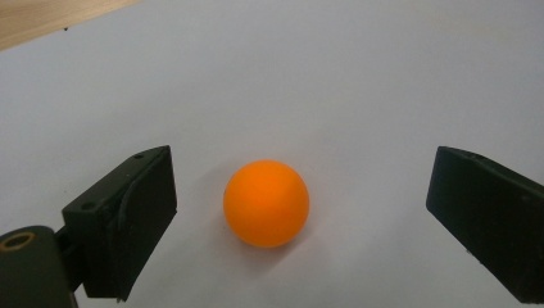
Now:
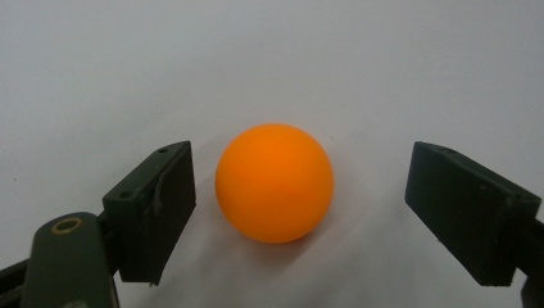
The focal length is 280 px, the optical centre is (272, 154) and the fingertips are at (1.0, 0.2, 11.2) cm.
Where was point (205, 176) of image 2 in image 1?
[213, 195]
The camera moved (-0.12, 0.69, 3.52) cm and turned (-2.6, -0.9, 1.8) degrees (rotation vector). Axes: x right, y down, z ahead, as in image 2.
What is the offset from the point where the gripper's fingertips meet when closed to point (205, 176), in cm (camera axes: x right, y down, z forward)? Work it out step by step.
Match in image 1: (213, 195)
Lens distortion: small, but the point shifts too little to triangulate reliably
Depth ≈ 11.9 cm
Right of the camera = (x - centre x) * depth / focal length = (205 - 272) * 11.9 / 280 = -2.8 cm
Down from the camera = (y - centre y) * depth / focal length = (176 - 154) * 11.9 / 280 = 0.9 cm
Offset = (right, down, depth) - fingertips = (-2.8, 0.9, 11.9) - (1.0, 0.2, 11.2) = (-3.8, 0.7, 0.7) cm
If I closed now, would that point be between the fingertips? maybe
